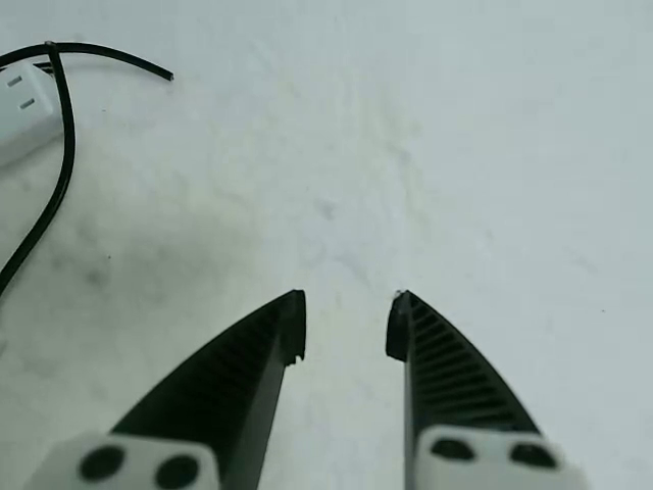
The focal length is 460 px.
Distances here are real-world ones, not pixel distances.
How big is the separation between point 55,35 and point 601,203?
0.944 ft

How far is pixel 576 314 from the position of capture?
225 millimetres

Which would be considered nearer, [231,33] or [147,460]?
[147,460]

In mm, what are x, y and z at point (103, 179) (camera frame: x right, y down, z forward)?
(-113, -32, 225)

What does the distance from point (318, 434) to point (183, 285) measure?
3.74 inches

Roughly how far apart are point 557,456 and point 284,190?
175mm

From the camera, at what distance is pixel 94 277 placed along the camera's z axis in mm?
220

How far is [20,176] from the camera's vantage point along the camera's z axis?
0.223 m

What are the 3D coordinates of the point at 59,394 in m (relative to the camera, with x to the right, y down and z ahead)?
(-0.128, 0.069, 0.213)

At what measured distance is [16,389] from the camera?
0.699ft

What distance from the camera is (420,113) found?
0.234 metres

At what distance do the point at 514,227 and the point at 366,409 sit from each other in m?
0.115

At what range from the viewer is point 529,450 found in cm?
7.7

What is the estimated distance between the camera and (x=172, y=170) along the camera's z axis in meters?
0.227

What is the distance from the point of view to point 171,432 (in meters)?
0.081

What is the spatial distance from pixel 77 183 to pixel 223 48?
0.098 meters

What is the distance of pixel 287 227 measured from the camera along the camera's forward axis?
0.225m

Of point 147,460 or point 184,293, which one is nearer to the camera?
point 147,460

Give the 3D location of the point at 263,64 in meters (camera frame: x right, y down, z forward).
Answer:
(-0.036, -0.092, 0.234)

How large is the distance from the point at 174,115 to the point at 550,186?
191 mm
